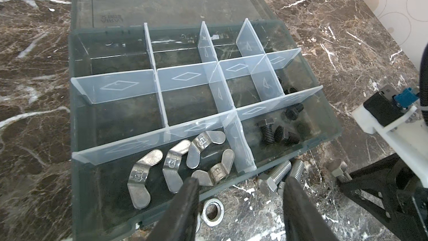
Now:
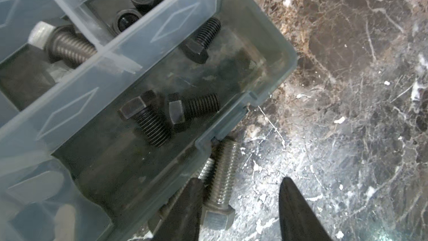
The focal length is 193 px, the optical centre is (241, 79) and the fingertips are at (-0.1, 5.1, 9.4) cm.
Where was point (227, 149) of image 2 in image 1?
[298, 162]
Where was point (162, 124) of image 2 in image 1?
[274, 135]
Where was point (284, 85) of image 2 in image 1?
[324, 142]
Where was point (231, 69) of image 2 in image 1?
[302, 129]
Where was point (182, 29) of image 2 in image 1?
[287, 102]
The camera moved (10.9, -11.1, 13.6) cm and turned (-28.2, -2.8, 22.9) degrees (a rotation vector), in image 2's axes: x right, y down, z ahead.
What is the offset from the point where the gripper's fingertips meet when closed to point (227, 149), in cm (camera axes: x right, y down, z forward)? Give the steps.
Same point in image 1: (298, 162)
Lens distortion: small
Corrected for the turn = (298, 162) rotated by (28.2, 2.8, -22.9) degrees = (313, 36)
Disparity in y = 36 - 149 = -113 px
Pixels from centre = 36 - 79 = -43 px
Depth = (focal length * move down - pixels from centre * move ahead) / disparity = (193 * (-11.1) - (-43) * 13.6) / (-113) = (-2142.3 - (-584.8)) / (-113) = -1557.5 / (-113) = 13.8 cm
Right of the camera ≈ -1.0 cm
Down from the camera ≈ 4.7 cm
Offset = (right, down, depth) - fingertips = (-1.0, 4.7, 13.8) - (-0.1, 5.1, 9.4) = (-0.9, -0.4, 4.4) cm
Would the fingertips close on that exact spot? no
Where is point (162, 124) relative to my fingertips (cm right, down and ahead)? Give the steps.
Same point in image 1: (274, 135)
Lens distortion: small
Corrected for the turn = (274, 135) rotated by (28.2, 2.8, -22.9) degrees = (284, 21)
Disparity in x = 284 - 162 = 122 px
Pixels from centre = 284 - 241 = 43 px
Depth = (focal length * move right - pixels from centre * move ahead) / disparity = (193 * 10.9 - 43 * 13.6) / 122 = (2103.7 - 584.8) / 122 = 1518.9 / 122 = 12.5 cm
Right of the camera ≈ -5.1 cm
Down from the camera ≈ 2.7 cm
Offset = (right, down, depth) - fingertips = (-5.1, 2.7, 12.5) - (-0.1, 5.1, 9.4) = (-5.0, -2.4, 3.1) cm
Would the fingertips close on that exact spot? no
